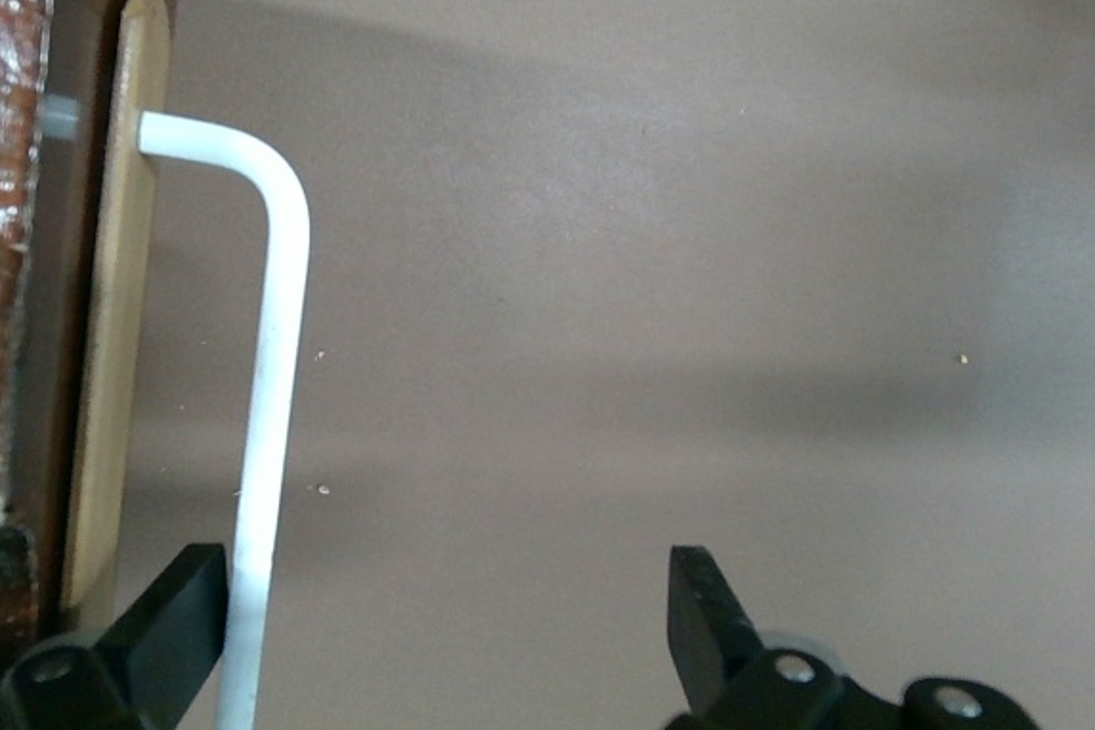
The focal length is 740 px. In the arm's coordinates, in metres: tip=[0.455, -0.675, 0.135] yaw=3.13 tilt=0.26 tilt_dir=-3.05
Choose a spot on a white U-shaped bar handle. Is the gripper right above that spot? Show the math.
White U-shaped bar handle: at (169, 136)
Where the gripper would land: (386, 453)
Error right in the picture ≈ -0.051 m
Error up in the picture ≈ 0.096 m
Picture right, in the arm's axes = (cos(yaw), sin(yaw)) = (cos(3.13), sin(3.13)) = (-1.000, 0.012)
Picture up, in the arm's axes = (-sin(yaw), cos(yaw)) = (-0.012, -1.000)
Move = error right · picture right + error up · picture up = -0.051 · (-1.000, 0.012) + 0.096 · (-0.012, -1.000) = (0.050, -0.097) m
Target = tip + move = (0.455, -0.675) + (0.050, -0.097) = (0.505, -0.772) m
Distance to move = √(0.050² + (-0.097)²) = 0.109 m
Lined up (within 0.02 m)? 0.109 ≥ 0.02, so no
